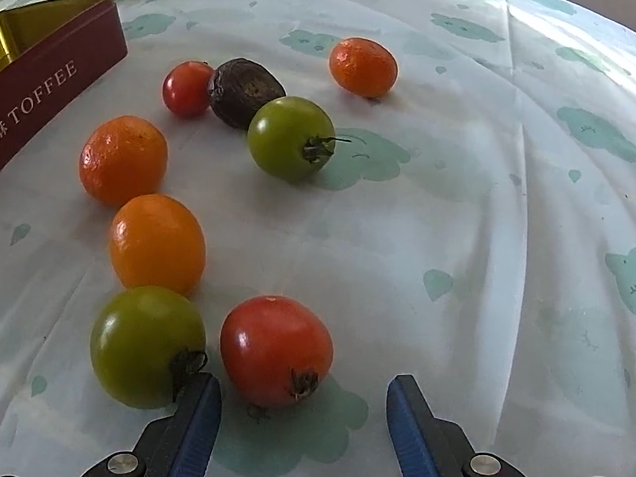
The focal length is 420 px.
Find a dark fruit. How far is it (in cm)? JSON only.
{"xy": [240, 85], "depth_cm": 18.7}
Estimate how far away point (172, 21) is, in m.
0.294
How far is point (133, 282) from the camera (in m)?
0.133
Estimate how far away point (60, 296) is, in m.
0.151
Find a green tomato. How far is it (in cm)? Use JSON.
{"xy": [147, 346], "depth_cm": 10.7}
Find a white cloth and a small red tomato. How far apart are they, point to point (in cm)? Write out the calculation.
White cloth: at (558, 230), depth ≈ 16.7 cm
Small red tomato: at (274, 346), depth ≈ 11.2 cm
Difference across the image ≈ 13.2 cm
Depth difference = 16.7 - 11.2 = 5.5 cm
Distance = √(difference across the image² + depth difference²) = √(13.2² + 5.5²) = 14.3 cm
